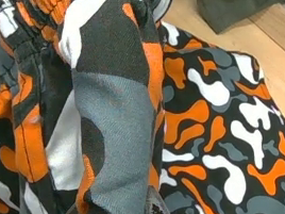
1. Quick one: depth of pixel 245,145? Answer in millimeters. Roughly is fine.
521 millimetres
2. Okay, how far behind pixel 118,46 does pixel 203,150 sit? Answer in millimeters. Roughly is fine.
412 millimetres
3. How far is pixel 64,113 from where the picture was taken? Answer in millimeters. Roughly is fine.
129 millimetres
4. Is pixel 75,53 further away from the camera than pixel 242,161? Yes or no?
No
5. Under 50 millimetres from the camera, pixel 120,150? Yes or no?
No
